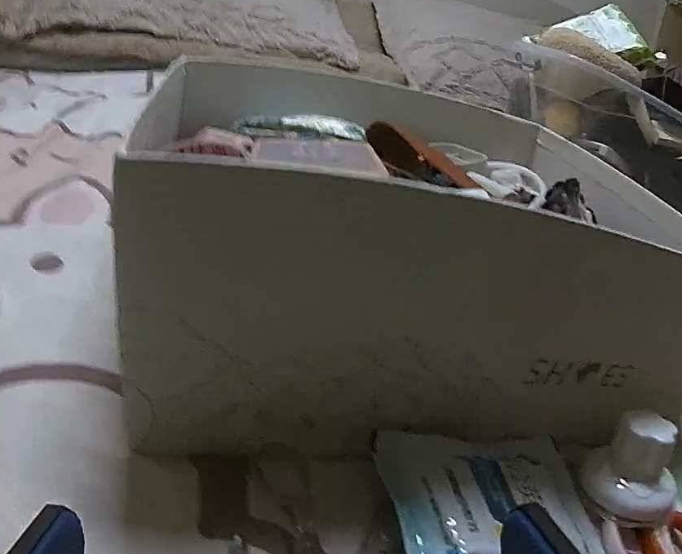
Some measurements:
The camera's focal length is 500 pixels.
The spot at pixel (331,552) appears at a camera distance of 5.8 inches.
The spot at pixel (370,58) appears at a camera distance of 38.1 inches.
The spot at pixel (356,2) appears at a camera distance of 45.0 inches.
The spot at pixel (378,438) appears at a camera distance of 7.2 inches.
The spot at pixel (436,534) appears at a camera distance of 5.8 inches.
The spot at pixel (316,187) appears at a camera distance of 5.2 inches.
From the lens, the spot at pixel (240,95) is about 13.9 inches away.
Taking depth into account, the spot at pixel (356,2) and the spot at pixel (370,58) are 12.0 inches apart.
